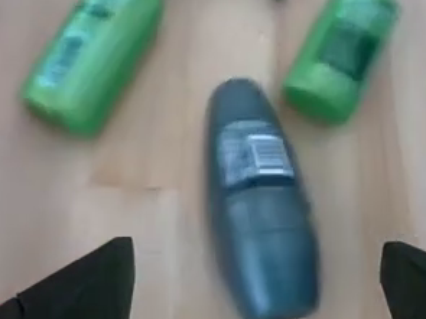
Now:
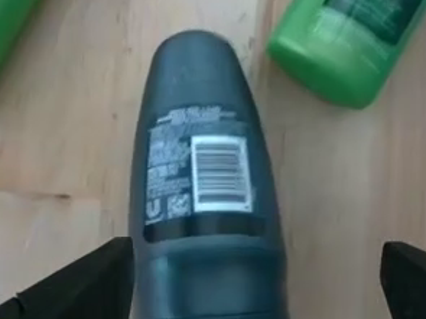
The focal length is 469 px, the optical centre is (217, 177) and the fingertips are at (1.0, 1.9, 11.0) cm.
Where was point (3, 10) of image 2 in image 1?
[121, 68]
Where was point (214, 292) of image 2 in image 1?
[274, 218]
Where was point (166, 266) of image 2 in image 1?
[242, 207]
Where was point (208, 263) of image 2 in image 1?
[269, 201]
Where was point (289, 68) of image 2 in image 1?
[296, 100]
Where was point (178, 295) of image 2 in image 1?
[251, 222]
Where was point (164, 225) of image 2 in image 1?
[239, 184]
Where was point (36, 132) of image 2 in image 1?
[133, 149]
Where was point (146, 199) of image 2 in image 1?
[223, 173]
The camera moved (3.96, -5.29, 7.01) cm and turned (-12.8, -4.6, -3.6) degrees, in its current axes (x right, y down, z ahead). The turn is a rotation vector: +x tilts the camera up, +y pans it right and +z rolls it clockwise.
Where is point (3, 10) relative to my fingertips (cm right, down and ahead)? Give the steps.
Same point in image 1: (121, 68)
Lens distortion: small
Without the rotation = (121, 68) rotated by (12.8, 4.6, 3.6) degrees = (164, -53)
Shift in x = 164 − 3 = 161 px
Pixels from centre = 164 − 217 = -53 px
Depth = (focal length × move right − pixels from centre × move ahead) / shift = (469 × 3.96 − (-53) × 7.01) / 161 = (1857.24 − (-371.53)) / 161 = 2228.77 / 161 = 13.8 cm
Right of the camera = (x − centre x) × depth / focal length = (3 − 217) × 13.8 / 469 = -6.3 cm
Down from the camera = (y − centre y) × depth / focal length = (10 − 177) × 13.8 / 469 = -4.9 cm
From the fingertips = (right, down, depth) − fingertips = (-6.3, -4.9, 13.8) − (1.0, 1.9, 11.0) = (-7.3, -6.8, 2.8) cm
Between the fingers? no
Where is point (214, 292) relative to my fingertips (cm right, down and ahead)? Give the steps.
Same point in image 1: (274, 218)
Lens distortion: small
Without the rotation = (274, 218) rotated by (12.8, 4.6, 3.6) degrees = (314, 117)
Shift in y = 117 − 292 = -175 px
Pixels from centre = 117 − 177 = -60 px
Depth = (focal length × move down − pixels from centre × move ahead) / shift = (469 × (-5.29) − (-60) × 7.01) / (-175) = (-2481.01 − (-420.6)) / (-175) = -2060.41 / (-175) = 11.8 cm
Right of the camera = (x − centre x) × depth / focal length = (214 − 217) × 11.8 / 469 = -0.1 cm
Down from the camera = (y − centre y) × depth / focal length = (292 − 177) × 11.8 / 469 = 2.9 cm
From the fingertips = (right, down, depth) − fingertips = (-0.1, 2.9, 11.8) − (1.0, 1.9, 11.0) = (-1.1, 1.0, 0.8) cm
Between the fingers? maybe
